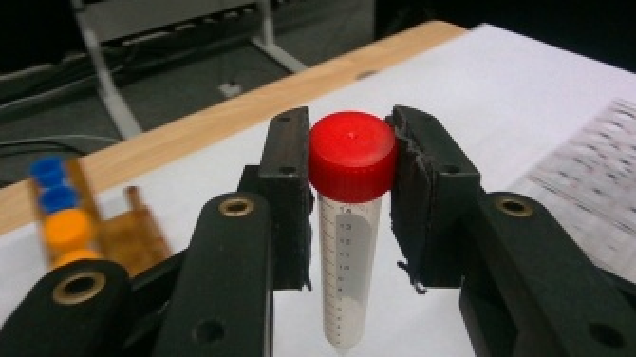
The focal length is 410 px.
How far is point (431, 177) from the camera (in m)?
0.073
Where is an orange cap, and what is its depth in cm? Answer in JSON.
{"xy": [67, 225], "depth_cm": 19.9}
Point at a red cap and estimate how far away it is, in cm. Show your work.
Location: (352, 139)
Opposite edges: (353, 112), (353, 202)
Apparent span = 202 - 112 = 90 px
True span ≈ 2.0 cm
Distance = focal length · true span / apparent span = 410 · 2.0 / 90 = 9.1 cm
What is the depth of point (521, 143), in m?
0.438
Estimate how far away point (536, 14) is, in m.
1.067
